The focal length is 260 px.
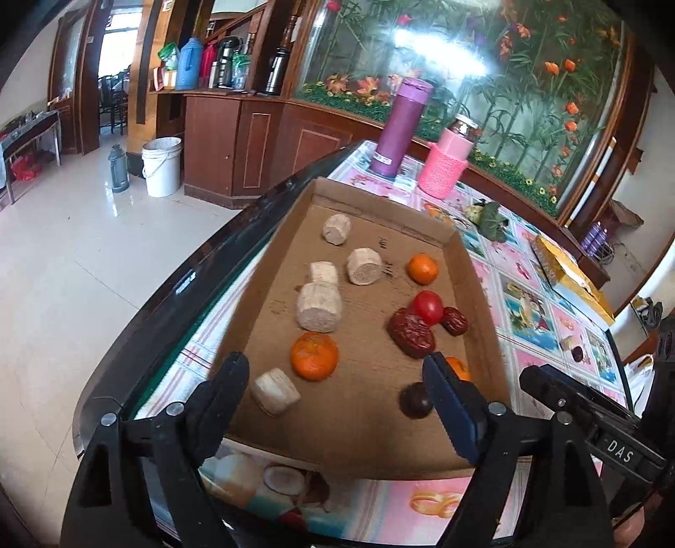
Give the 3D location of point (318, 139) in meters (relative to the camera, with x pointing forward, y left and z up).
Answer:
(1.262, 0.098, 0.789)

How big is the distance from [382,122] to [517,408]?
4.527 ft

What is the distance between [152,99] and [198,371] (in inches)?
80.46

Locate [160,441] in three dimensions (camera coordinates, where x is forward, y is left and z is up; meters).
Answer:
(0.051, 0.050, -0.045)

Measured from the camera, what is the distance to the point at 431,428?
161 millimetres

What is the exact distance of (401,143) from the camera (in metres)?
0.450

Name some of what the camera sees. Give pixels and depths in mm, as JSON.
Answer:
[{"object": "pale cut sugarcane cylinder", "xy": [275, 391], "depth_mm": 134}]

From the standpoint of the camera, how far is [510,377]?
217 millimetres

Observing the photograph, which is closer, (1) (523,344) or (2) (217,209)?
(1) (523,344)

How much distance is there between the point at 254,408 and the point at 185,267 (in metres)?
0.144

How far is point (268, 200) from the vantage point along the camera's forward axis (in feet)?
1.037

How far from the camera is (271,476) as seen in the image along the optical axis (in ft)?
0.384

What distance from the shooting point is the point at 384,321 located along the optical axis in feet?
0.724

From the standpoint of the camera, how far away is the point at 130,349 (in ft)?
0.445

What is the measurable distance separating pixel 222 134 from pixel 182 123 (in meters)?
0.710

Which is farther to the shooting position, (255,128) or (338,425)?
(255,128)

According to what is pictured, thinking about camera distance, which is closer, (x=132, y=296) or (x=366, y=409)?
(x=366, y=409)

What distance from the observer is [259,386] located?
13.4 centimetres
